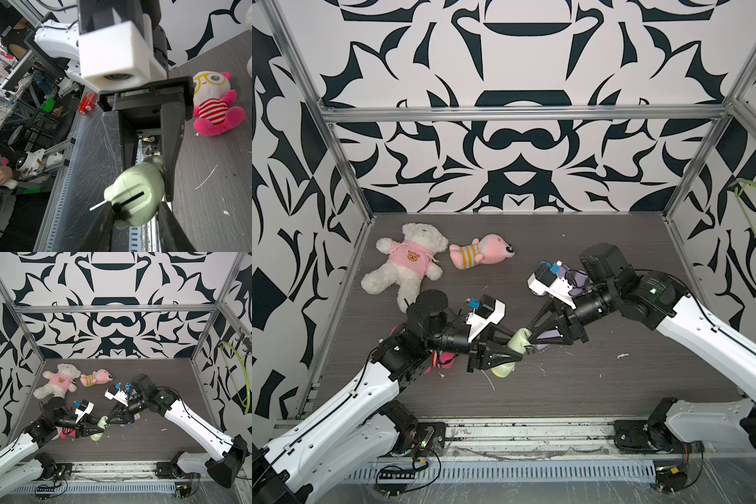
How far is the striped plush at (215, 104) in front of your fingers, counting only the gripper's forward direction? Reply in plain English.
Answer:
About 11.0 inches.
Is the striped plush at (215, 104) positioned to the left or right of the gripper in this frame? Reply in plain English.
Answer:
Going by the photo, right.
